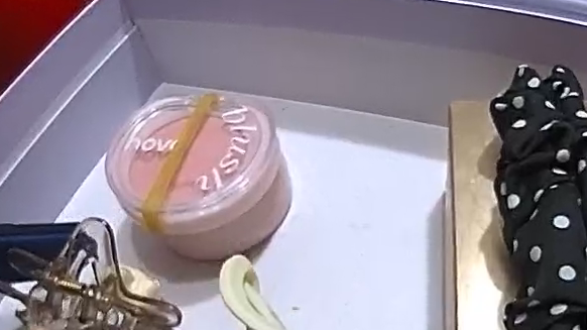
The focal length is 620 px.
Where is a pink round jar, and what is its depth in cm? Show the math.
Position in the image: (226, 202)
Edge pixels: (120, 204), (280, 147)
Size in the image = √((280 − 120)² + (204 − 147)²) = 170 px
True size ≈ 5.1 cm
Distance from the camera = focal length × true size ÷ size in the image = 620 × 5.1 ÷ 170 = 18.6 cm
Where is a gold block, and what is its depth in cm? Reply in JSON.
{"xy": [478, 265], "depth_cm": 14.2}
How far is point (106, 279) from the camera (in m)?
0.16
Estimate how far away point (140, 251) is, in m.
0.21
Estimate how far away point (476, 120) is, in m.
0.17
